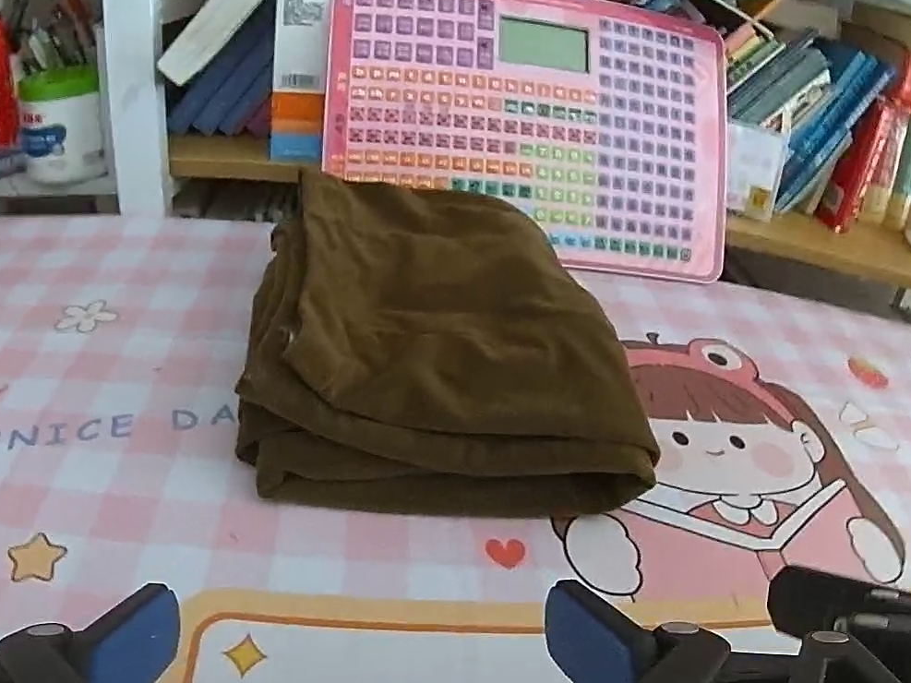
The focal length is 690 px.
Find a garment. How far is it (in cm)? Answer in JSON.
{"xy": [426, 362], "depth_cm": 28.7}
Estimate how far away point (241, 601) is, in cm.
24.8
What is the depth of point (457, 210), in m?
0.42
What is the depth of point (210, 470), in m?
0.30
